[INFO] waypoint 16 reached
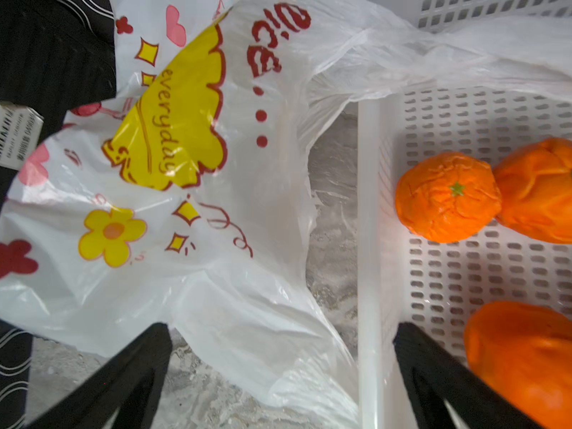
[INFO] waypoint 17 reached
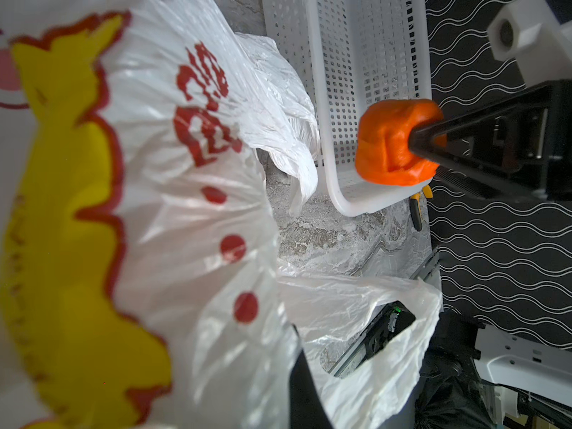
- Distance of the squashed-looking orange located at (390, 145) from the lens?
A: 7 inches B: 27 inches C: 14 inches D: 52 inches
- A: 7 inches
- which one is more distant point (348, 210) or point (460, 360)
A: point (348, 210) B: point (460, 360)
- B: point (460, 360)
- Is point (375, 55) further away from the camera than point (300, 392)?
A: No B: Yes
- B: Yes
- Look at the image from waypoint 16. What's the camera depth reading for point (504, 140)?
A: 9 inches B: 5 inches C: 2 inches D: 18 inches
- A: 9 inches
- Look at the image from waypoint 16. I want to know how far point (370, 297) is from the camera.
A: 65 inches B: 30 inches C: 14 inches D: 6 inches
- D: 6 inches
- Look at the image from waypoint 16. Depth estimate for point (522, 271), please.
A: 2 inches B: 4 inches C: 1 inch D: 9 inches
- D: 9 inches
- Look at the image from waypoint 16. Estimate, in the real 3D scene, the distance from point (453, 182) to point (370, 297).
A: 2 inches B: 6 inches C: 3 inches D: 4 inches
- D: 4 inches
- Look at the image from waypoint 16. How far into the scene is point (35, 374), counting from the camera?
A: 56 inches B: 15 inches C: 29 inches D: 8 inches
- B: 15 inches
